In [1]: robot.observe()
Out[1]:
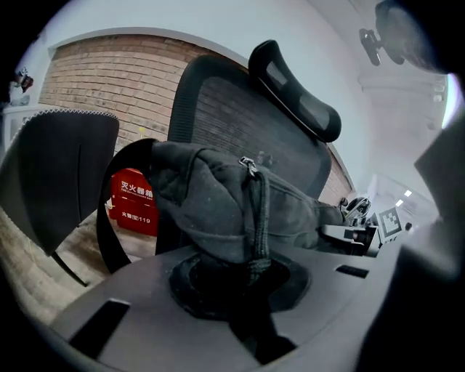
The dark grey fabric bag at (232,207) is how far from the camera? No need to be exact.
~8 cm

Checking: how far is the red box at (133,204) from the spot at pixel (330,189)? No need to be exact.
~235 cm

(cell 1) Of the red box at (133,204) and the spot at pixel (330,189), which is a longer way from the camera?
The spot at pixel (330,189)

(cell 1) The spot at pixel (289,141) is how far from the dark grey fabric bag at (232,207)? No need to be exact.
~26 cm

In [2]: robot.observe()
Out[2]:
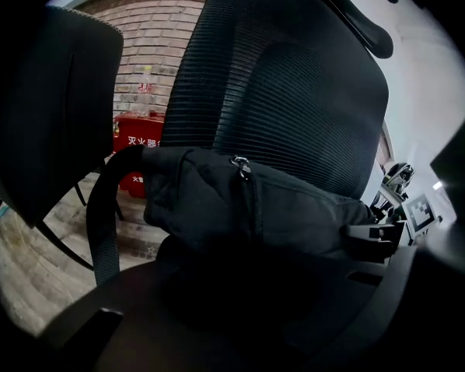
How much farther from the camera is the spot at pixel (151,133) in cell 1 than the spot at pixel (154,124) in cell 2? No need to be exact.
15 cm

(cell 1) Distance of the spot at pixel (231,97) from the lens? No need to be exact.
~18 cm

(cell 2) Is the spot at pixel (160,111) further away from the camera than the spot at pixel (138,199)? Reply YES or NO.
NO

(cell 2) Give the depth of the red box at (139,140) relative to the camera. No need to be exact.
~48 cm

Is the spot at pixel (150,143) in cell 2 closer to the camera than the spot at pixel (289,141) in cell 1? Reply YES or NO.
NO

